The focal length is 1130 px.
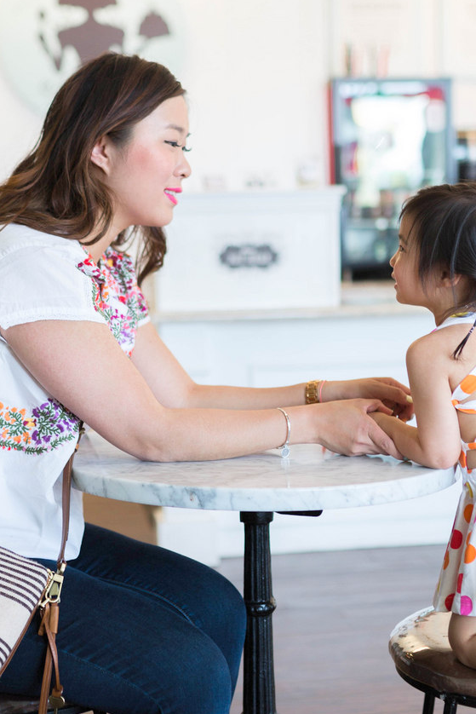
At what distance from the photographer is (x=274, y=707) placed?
5.92 feet

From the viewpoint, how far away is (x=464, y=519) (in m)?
1.69

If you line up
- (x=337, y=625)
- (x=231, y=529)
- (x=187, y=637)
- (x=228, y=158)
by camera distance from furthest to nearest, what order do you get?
(x=228, y=158)
(x=231, y=529)
(x=337, y=625)
(x=187, y=637)

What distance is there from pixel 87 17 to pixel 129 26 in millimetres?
213

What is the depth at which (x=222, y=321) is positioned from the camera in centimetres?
404

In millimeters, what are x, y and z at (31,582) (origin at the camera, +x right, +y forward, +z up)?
(-269, 1463, -292)

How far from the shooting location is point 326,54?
653 cm

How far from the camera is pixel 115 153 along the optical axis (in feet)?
5.60

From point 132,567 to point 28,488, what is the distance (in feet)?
1.05

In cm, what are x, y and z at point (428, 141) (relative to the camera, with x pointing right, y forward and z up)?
(108, 636, 122)

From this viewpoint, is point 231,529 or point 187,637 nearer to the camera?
point 187,637

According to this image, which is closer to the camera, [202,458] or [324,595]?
[202,458]

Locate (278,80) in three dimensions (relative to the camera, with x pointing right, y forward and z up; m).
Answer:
(0.21, 5.80, 1.42)

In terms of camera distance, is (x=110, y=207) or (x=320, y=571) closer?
(x=110, y=207)

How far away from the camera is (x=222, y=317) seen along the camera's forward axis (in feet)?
13.1

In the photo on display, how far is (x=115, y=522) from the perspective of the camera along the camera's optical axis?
456cm

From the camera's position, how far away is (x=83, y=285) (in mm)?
1562

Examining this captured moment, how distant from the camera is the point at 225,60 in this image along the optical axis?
18.8 ft

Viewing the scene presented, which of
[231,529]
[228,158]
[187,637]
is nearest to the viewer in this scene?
[187,637]

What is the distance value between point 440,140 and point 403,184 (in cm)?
35

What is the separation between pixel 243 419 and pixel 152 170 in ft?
1.35

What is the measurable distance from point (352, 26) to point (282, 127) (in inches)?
43.6

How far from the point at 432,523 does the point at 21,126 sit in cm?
292
